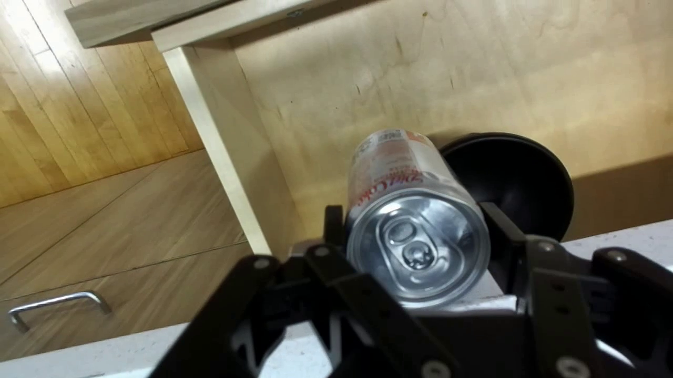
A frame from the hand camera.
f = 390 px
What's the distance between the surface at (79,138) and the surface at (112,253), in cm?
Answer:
77.9 centimeters
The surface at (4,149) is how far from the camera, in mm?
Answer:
1156 millimeters
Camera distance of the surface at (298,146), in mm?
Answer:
333 millimeters
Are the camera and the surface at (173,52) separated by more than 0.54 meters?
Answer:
no
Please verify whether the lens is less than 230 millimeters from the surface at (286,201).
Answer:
no
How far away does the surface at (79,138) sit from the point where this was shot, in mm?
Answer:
1112 millimeters
